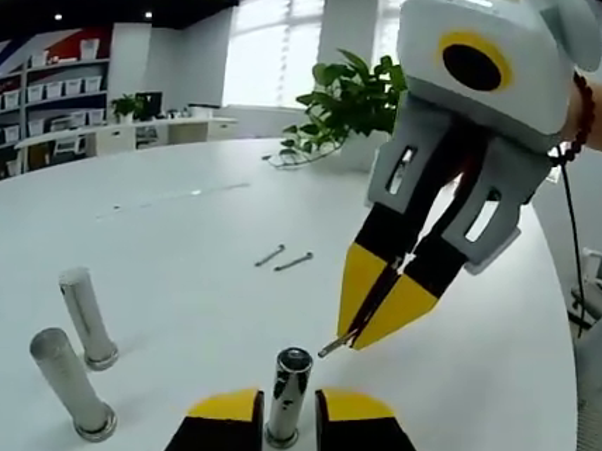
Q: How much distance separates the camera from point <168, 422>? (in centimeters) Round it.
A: approx. 12 cm
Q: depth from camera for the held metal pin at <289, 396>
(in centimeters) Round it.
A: approx. 11 cm
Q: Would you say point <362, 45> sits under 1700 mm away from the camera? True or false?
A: false
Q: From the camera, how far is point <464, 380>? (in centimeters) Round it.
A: approx. 17 cm
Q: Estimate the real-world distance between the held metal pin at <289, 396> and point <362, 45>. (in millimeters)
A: approx. 2943 mm
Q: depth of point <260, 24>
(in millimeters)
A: approx. 3269 mm
